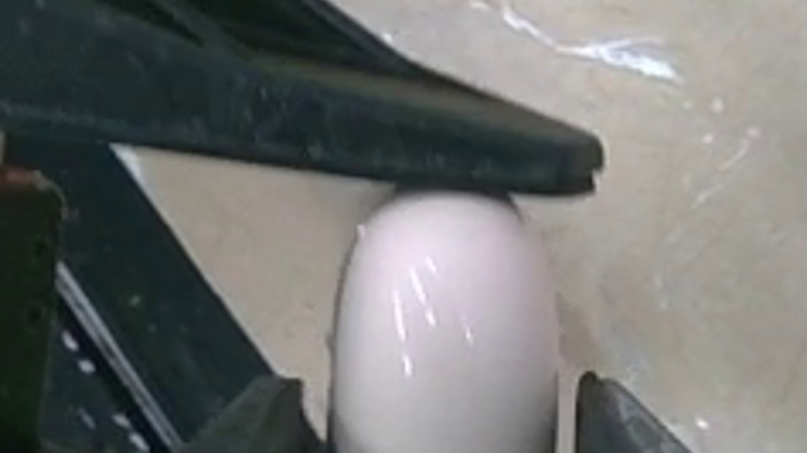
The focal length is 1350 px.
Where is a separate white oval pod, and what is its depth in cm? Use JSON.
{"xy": [447, 308], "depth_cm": 13.4}
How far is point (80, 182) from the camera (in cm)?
36.7
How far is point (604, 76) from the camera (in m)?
0.315
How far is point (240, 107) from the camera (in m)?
0.129
